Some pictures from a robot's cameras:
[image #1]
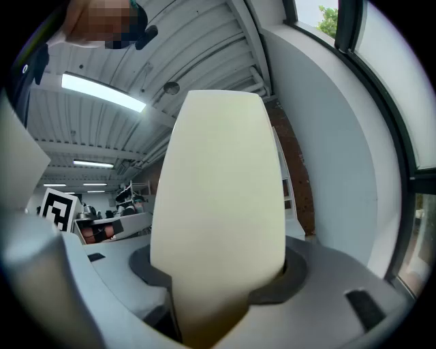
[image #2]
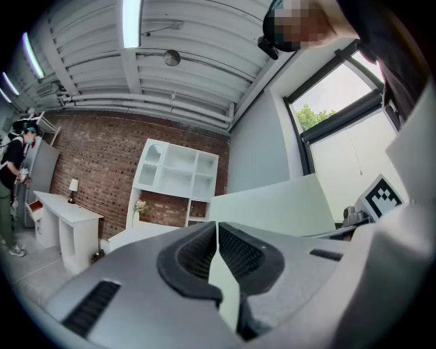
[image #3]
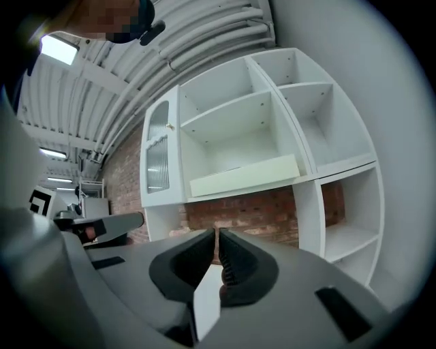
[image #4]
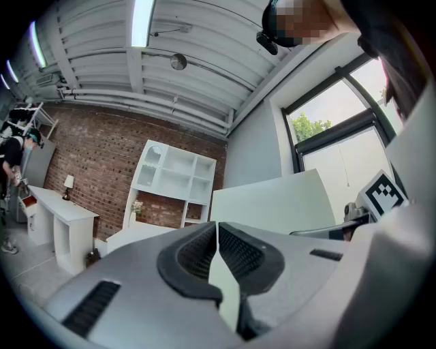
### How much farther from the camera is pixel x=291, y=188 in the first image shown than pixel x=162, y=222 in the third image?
52.2 cm

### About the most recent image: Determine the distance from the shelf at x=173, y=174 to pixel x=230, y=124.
approx. 124.0 cm

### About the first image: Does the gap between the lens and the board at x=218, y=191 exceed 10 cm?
no

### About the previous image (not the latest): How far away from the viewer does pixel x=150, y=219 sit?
approx. 46.1 cm

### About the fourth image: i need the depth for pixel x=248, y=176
approx. 126.8 cm

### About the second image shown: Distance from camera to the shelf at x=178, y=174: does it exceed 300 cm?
no

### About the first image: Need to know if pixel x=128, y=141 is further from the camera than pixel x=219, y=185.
yes

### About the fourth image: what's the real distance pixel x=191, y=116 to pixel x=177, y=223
approx. 172.0 cm

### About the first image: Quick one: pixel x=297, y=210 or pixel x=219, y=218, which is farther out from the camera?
pixel x=297, y=210

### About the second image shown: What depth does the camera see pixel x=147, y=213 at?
approx. 121.2 cm

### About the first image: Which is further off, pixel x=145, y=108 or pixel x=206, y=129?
pixel x=145, y=108

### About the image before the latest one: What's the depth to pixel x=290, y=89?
approx. 26.2 cm

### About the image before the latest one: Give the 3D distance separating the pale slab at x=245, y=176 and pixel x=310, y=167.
approx. 18.0 cm

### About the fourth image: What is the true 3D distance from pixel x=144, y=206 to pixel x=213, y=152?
approx. 146.5 cm

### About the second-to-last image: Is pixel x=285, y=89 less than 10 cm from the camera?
no

